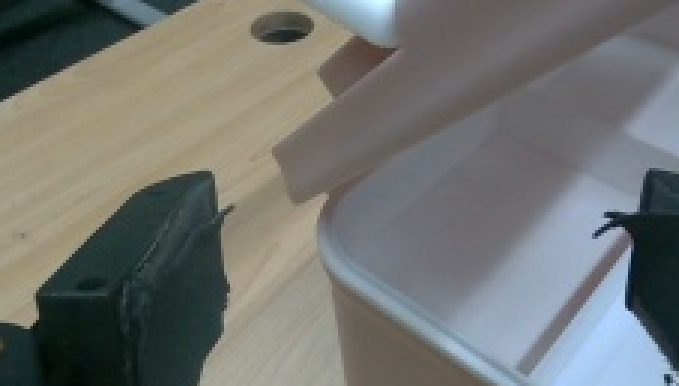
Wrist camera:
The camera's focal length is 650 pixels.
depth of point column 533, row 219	21.7 centimetres
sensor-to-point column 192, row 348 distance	9.2 centimetres
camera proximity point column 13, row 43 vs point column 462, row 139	Point column 462, row 139
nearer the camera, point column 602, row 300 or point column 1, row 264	Point column 602, row 300
